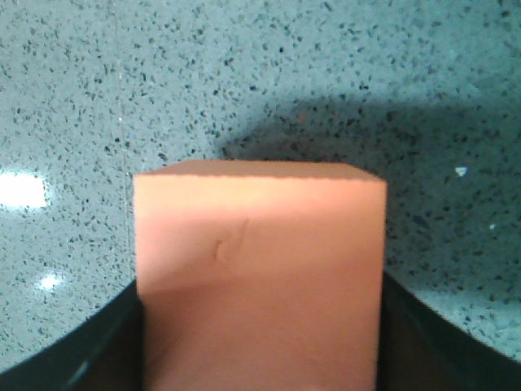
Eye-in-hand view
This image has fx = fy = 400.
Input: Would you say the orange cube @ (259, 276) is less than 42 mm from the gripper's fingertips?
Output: Yes
